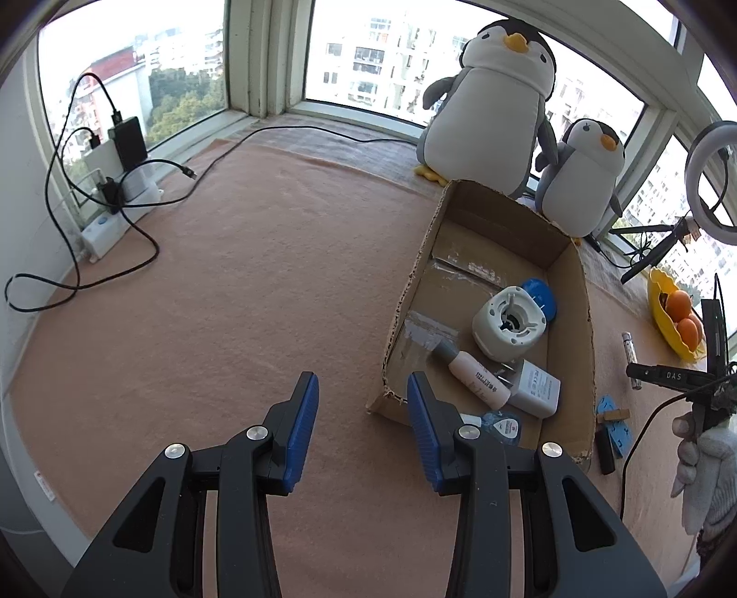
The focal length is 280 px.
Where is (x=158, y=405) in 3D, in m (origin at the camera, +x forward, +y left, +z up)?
(0.166, 0.157, -0.076)

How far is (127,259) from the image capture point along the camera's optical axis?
0.23 meters

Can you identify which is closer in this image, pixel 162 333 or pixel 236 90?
pixel 162 333

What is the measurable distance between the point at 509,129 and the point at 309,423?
1.328 ft

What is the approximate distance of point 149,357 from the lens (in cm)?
18.4

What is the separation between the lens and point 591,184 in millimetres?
296

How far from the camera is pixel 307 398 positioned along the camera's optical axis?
0.10 m

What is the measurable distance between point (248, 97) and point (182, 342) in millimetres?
496

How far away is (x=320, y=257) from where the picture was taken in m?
0.27

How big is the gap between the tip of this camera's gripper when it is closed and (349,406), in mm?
75

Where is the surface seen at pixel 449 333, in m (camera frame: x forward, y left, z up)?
(0.236, -0.074, -0.023)

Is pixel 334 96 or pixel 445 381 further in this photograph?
pixel 334 96

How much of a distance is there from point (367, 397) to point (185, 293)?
0.602 ft

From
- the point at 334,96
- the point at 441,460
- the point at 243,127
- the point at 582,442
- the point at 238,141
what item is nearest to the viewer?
the point at 441,460

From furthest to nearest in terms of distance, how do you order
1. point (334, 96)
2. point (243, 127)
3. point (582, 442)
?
point (334, 96) > point (243, 127) > point (582, 442)

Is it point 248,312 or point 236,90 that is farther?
point 236,90

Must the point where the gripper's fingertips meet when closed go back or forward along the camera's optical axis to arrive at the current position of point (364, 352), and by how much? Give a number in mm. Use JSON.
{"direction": "forward", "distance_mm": 89}

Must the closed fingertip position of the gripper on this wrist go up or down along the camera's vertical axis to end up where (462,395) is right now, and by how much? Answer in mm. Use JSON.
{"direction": "down", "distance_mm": 35}

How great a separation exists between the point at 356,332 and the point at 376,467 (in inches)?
4.20

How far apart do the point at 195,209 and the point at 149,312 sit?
0.15 meters

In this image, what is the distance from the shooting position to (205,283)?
0.23 metres

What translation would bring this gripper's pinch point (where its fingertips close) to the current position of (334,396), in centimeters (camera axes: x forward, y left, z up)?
(6.7, 2.1, -3.0)

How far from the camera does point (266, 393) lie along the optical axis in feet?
0.62

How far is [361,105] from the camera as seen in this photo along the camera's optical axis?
18.25 inches

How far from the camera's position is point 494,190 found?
0.904 ft

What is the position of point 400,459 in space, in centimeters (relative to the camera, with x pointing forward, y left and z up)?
(17.8, -2.6, -10.8)

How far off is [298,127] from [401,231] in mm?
316
